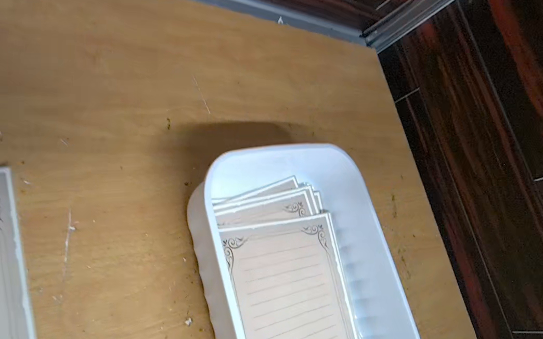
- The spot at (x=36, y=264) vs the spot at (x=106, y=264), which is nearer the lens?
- the spot at (x=36, y=264)
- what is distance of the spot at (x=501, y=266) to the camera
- 0.683 meters
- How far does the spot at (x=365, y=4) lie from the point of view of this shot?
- 0.693 meters
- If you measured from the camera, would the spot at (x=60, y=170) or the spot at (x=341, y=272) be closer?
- the spot at (x=60, y=170)
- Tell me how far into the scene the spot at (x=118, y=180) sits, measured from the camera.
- 0.325 meters
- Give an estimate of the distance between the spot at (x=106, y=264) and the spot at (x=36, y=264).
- 0.058 meters
